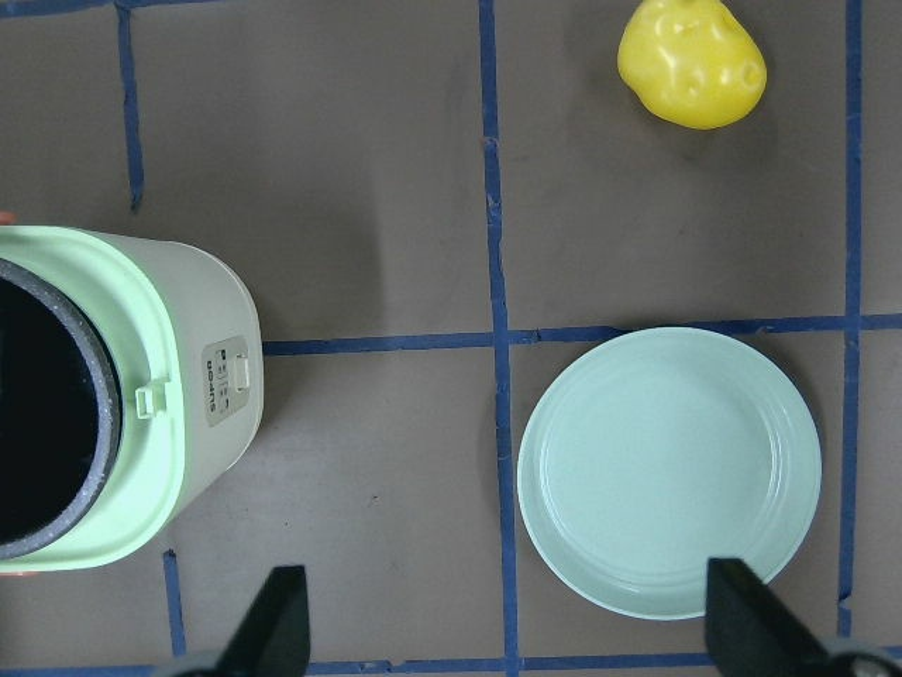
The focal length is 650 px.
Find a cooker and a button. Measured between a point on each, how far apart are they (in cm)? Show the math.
Cooker: at (198, 325), depth: about 33.1 cm
Button: at (241, 373), depth: about 38.3 cm
Gap across the image: about 2.8 cm
Depth gap = 38.3 - 33.1 = 5.2 cm
Distance = sqrt(gap across the image^2 + depth gap^2) = sqrt(2.8^2 + 5.2^2) = 5.9 cm
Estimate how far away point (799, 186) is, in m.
0.437
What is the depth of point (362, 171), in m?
0.445
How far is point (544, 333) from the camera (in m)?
0.454
